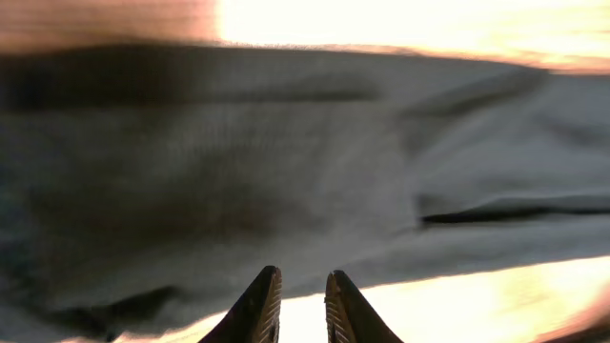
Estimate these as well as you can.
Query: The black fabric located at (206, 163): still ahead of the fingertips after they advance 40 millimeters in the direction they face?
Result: Yes
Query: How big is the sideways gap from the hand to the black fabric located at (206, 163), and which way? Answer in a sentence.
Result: With respect to the gripper tips, the lateral displacement of the black fabric located at (206, 163) is 55 millimeters to the left.
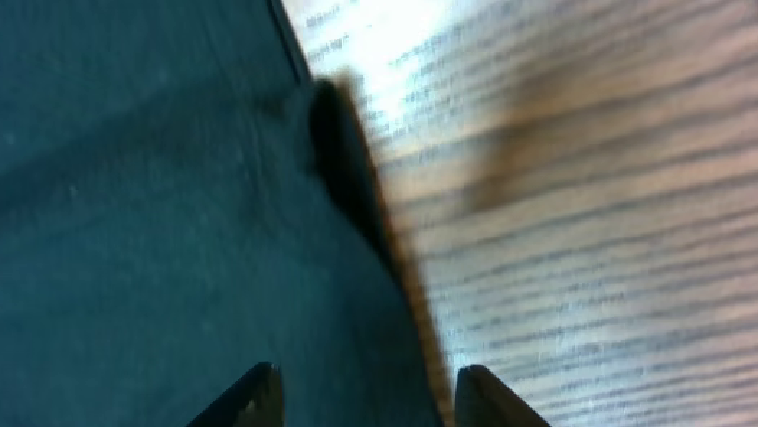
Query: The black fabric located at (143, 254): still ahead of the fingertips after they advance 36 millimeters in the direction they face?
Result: Yes
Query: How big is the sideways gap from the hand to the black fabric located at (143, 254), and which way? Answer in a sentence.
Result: With respect to the gripper tips, the lateral displacement of the black fabric located at (143, 254) is 74 millimeters to the left.
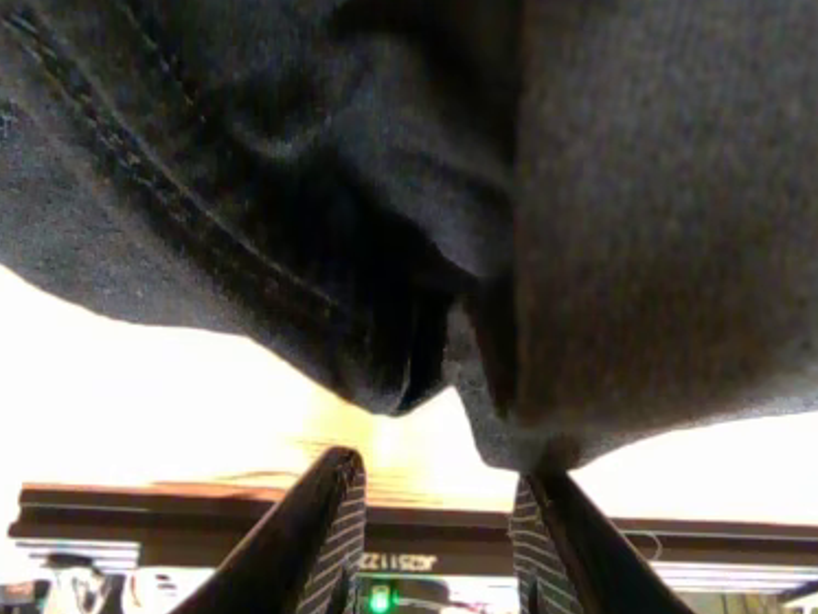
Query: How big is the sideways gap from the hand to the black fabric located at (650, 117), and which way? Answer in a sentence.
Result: With respect to the gripper tips, the lateral displacement of the black fabric located at (650, 117) is 24 millimeters to the right.
